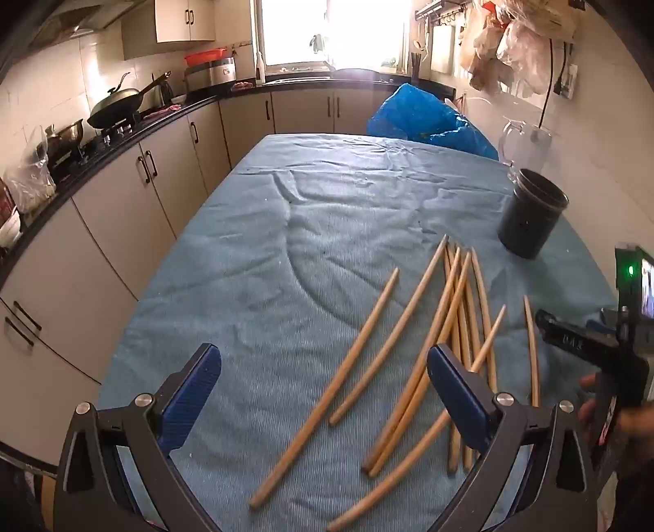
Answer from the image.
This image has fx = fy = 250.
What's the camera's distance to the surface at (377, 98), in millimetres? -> 1147
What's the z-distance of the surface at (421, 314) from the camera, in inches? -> 8.3
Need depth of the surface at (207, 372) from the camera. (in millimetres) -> 93
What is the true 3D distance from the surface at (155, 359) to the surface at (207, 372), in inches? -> 5.1
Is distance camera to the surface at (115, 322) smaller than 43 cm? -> no
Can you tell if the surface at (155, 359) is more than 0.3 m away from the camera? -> no
